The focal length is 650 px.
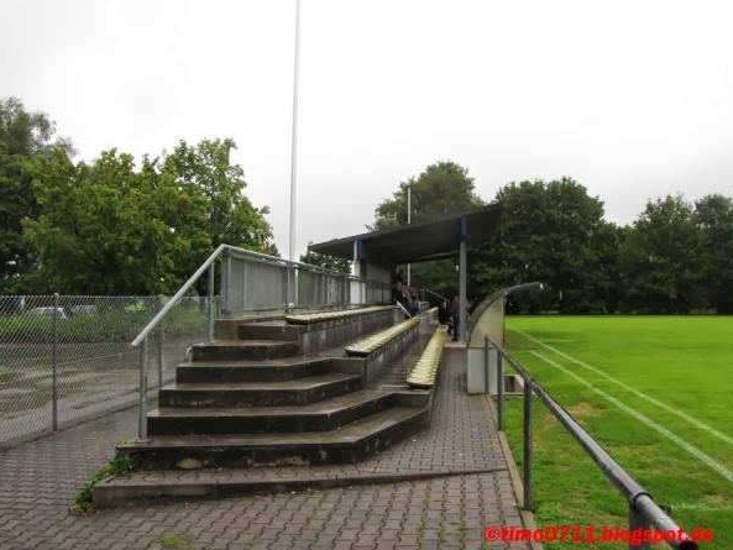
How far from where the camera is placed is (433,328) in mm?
28015

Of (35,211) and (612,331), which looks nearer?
(612,331)

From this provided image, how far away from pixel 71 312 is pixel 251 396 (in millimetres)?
4248

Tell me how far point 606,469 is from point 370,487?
330 centimetres

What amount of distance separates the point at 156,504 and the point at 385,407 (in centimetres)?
315

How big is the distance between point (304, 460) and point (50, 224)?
22.4 m

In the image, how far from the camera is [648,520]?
81.8 inches

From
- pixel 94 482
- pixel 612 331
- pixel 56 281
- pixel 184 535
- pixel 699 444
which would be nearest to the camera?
pixel 184 535

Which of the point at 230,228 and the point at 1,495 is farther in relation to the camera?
the point at 230,228

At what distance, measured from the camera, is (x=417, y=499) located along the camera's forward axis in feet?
17.2

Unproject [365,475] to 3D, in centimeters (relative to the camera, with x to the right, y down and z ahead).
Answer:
(-1, 175, 567)

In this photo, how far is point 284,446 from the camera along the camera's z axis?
5.84 metres

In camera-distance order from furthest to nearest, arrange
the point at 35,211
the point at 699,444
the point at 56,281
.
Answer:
the point at 35,211, the point at 56,281, the point at 699,444

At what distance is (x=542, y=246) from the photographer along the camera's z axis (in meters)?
67.9

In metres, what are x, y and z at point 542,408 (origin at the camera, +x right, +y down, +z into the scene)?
(2.63, 2.00, 9.74)

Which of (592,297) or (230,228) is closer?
(230,228)

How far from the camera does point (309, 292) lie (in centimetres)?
1230

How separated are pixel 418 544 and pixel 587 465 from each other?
2749mm

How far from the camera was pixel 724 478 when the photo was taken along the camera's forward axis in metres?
5.98

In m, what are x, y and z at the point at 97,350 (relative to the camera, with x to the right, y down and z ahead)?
(-4.03, 1.13, 9.72)

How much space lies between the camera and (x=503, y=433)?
7793 mm

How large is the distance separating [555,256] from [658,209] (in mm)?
17920

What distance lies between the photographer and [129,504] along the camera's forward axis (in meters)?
5.28
